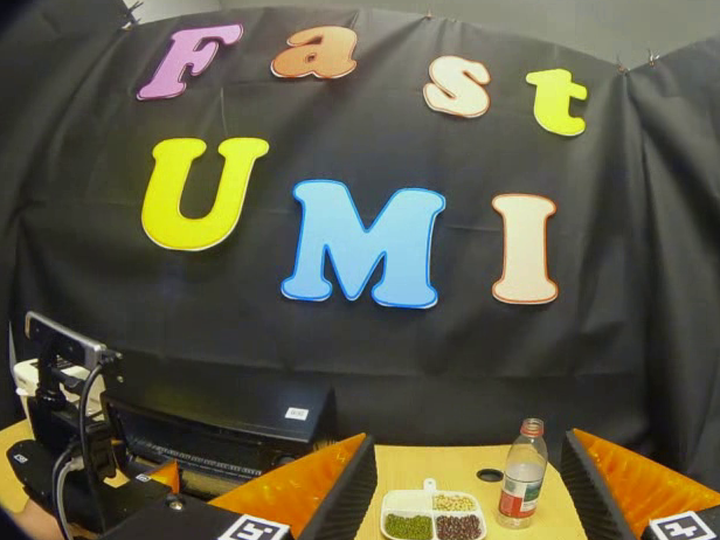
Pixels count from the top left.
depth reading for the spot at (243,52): 34.1 inches.
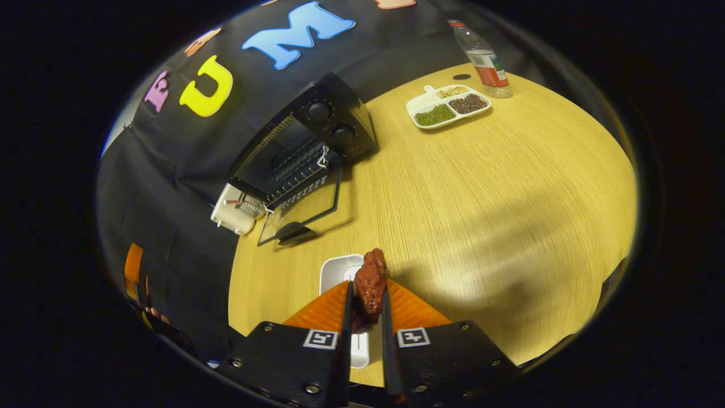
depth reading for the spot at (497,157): 7.0 inches.
